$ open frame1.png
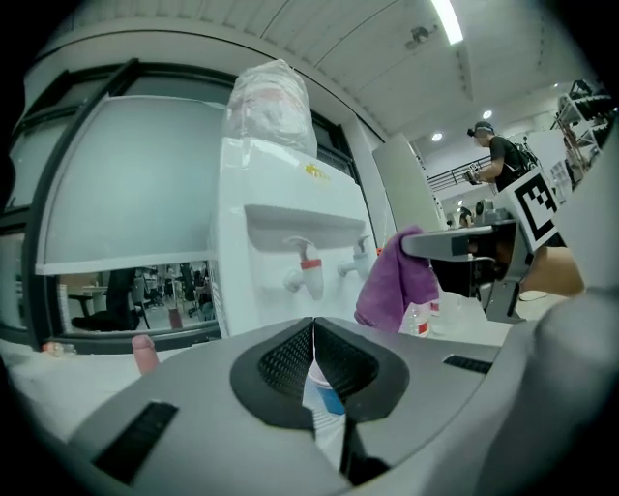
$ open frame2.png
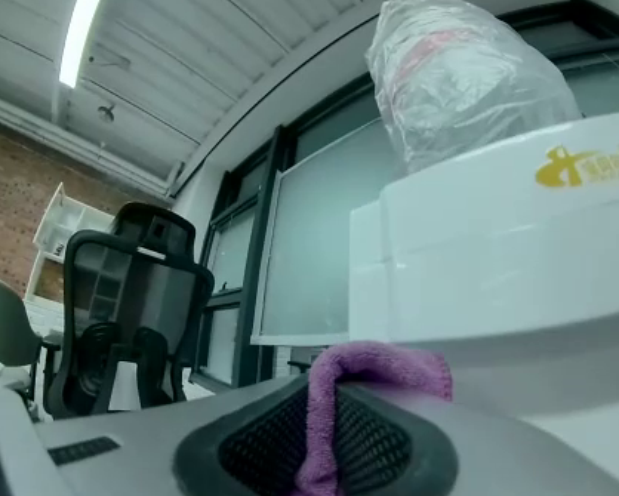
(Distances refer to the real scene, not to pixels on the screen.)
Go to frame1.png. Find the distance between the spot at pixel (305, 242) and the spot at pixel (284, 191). Looks like 6.9 cm.
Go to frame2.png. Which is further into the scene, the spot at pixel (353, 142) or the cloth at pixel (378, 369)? The spot at pixel (353, 142) sits farther back.
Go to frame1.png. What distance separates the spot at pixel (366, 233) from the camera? Depth: 29.3 cm.
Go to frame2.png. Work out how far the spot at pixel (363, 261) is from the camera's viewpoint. The depth is 13.3 cm.
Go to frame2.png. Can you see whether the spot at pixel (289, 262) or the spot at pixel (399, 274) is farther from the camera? The spot at pixel (289, 262) is farther.
